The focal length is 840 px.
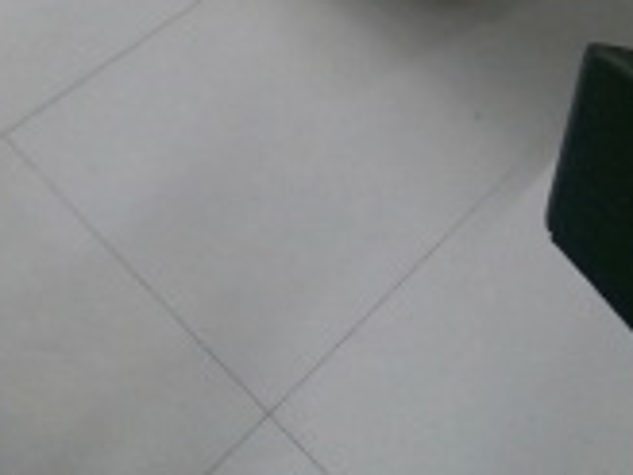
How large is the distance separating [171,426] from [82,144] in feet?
0.235

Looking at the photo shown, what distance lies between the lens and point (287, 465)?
0.577ft

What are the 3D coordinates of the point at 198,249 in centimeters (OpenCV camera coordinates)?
(-2.8, 0.3, 19.3)

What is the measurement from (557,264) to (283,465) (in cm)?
8.5

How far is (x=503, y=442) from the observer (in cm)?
19.1

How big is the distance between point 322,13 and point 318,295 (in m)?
0.087

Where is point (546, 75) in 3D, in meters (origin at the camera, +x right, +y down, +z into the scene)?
(0.062, -0.046, 0.246)

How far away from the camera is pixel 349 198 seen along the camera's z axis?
21.1 cm

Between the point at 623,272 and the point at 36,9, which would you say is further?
the point at 36,9

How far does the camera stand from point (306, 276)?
198mm

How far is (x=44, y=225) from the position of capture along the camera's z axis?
0.610 ft

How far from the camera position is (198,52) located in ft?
0.724

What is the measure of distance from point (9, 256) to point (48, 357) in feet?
0.083

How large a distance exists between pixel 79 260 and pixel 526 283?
0.105 meters

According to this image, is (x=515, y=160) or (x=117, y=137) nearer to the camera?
(x=117, y=137)

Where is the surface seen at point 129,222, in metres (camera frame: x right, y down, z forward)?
(-0.044, -0.003, 0.192)

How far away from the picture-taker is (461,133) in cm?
22.9

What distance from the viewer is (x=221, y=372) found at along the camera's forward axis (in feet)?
0.595

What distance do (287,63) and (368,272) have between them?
63 millimetres

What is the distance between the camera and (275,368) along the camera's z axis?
185mm

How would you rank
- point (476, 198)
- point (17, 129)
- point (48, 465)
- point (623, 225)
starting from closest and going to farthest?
point (623, 225), point (48, 465), point (17, 129), point (476, 198)

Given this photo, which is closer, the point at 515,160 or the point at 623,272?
the point at 623,272

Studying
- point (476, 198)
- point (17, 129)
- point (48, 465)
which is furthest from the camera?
point (476, 198)
